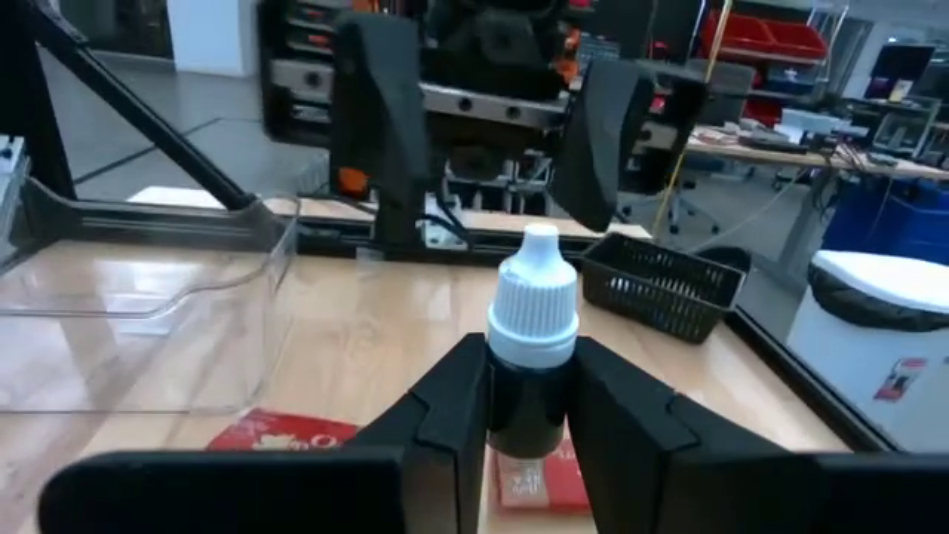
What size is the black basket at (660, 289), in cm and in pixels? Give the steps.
Physical size ~ 14.4 cm
Edge pixels: (583, 264), (728, 310)
Apparent size = sqrt((728 - 583)**2 + (310 - 264)**2) = 152 px
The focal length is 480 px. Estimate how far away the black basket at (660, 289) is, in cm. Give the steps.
Depth = focal length * physical size / apparent size = 480 * 14.4 / 152 = 45.5 cm
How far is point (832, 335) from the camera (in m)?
1.410
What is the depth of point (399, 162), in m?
0.150
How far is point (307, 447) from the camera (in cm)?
28.5
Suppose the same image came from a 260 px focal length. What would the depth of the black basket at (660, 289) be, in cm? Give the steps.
Depth = focal length * physical size / apparent size = 260 * 14.4 / 152 = 24.6 cm
